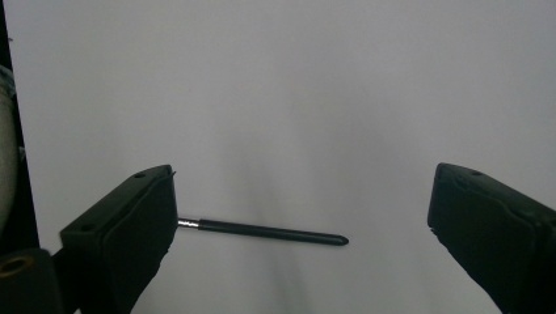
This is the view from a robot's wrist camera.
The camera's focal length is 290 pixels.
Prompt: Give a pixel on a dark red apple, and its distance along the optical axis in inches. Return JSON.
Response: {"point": null, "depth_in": null}

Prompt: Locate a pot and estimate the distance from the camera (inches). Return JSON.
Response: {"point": null, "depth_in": null}

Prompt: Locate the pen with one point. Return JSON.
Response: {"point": [262, 230]}

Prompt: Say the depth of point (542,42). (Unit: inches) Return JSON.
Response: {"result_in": 9.9}

